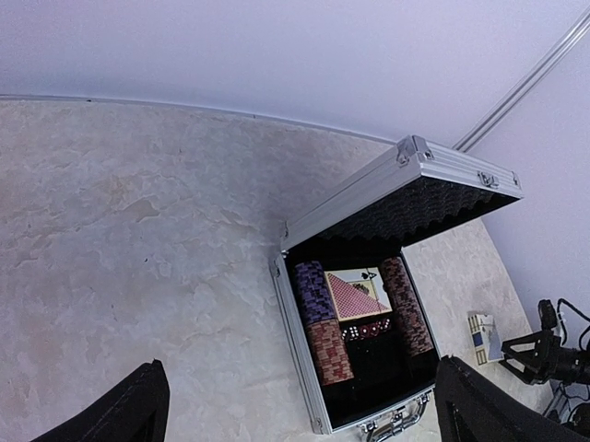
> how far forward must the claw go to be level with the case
12.0 in
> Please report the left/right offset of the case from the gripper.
Right by 3.3 in
